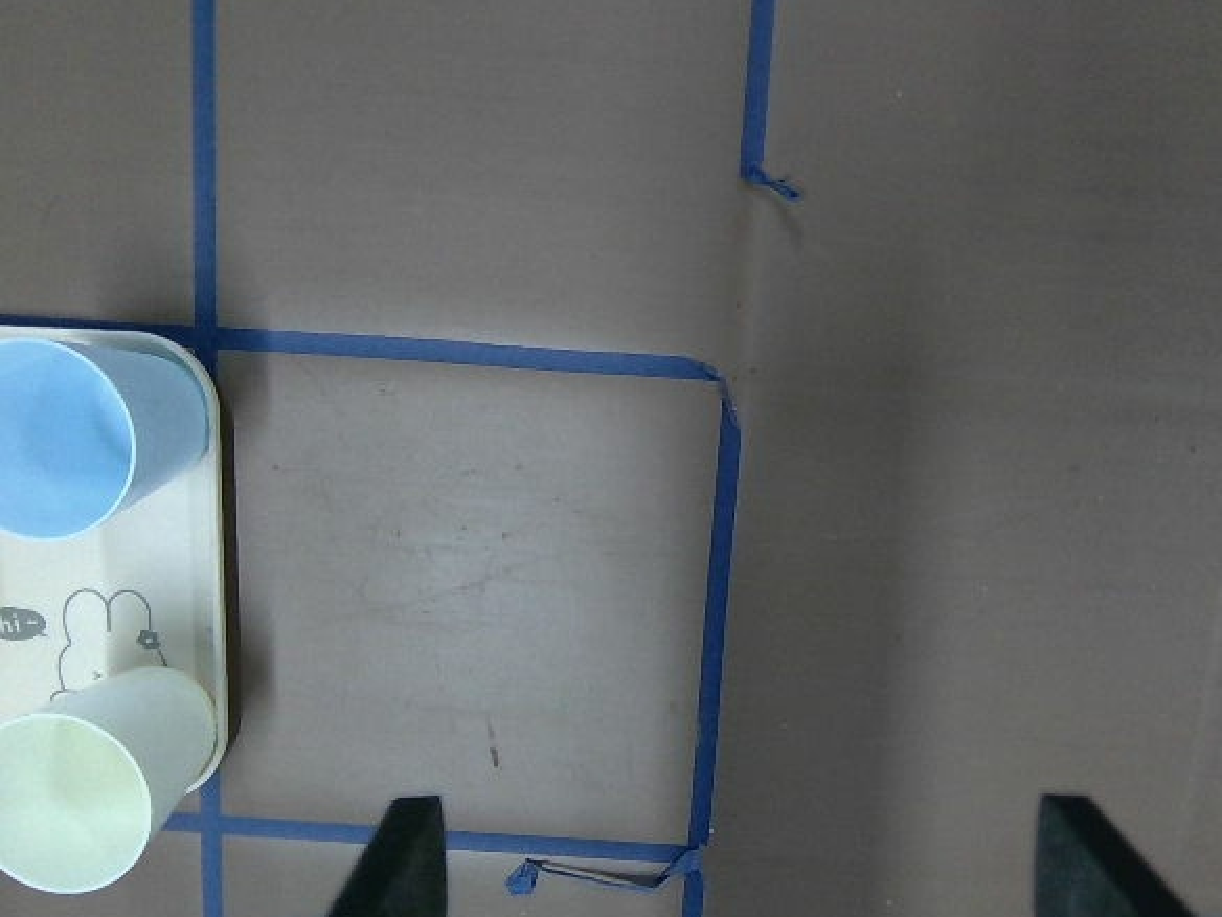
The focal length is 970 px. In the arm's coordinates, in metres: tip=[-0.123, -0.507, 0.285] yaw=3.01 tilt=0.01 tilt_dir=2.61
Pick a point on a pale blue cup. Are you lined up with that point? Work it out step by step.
Pale blue cup: pixel (99, 421)
Spot straight below the gripper: (702, 517)
Gap right in the image: about -0.276 m
Gap up in the image: about 0.051 m
Image right, in the arm's axes = (cos(yaw), sin(yaw)) = (cos(3.01), sin(3.01)) = (-0.991, 0.131)
Image up, in the arm's axes = (-sin(yaw), cos(yaw)) = (-0.131, -0.991)
Move = gap right * image right + gap up * image up = -0.276 * (-0.991, 0.131) + 0.051 * (-0.131, -0.991) = (0.267, -0.087) m
Goal = tip + move = (-0.123, -0.507) + (0.267, -0.087) = (0.144, -0.594) m
Length of the move = sqrt(0.267^2 + (-0.087)^2) = 0.281 m
Lined up (within 0.02 m)? 0.281 >= 0.02, so no
